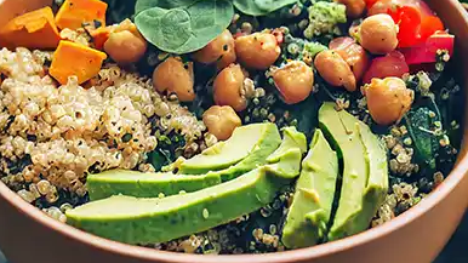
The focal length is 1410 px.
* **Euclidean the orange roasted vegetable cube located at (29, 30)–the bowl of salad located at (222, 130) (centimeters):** 8
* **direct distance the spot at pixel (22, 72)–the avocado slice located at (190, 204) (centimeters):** 8
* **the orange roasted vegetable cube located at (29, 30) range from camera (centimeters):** 48
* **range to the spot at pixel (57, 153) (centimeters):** 44
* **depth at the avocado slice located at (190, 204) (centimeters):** 41
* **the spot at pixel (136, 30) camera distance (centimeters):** 47
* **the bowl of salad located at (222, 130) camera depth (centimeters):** 45
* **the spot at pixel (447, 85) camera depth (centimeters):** 47
